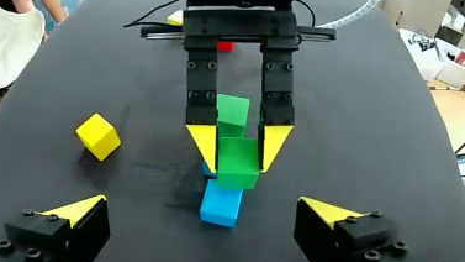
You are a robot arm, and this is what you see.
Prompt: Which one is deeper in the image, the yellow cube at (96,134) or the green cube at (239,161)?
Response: Of the green cube at (239,161) and the yellow cube at (96,134), the one with the larger depth is the yellow cube.

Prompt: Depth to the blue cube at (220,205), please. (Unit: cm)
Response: Seen from the camera, the blue cube at (220,205) lies at a depth of 19.8 cm.

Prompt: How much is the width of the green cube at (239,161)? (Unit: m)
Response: The width of the green cube at (239,161) is 0.029 m.

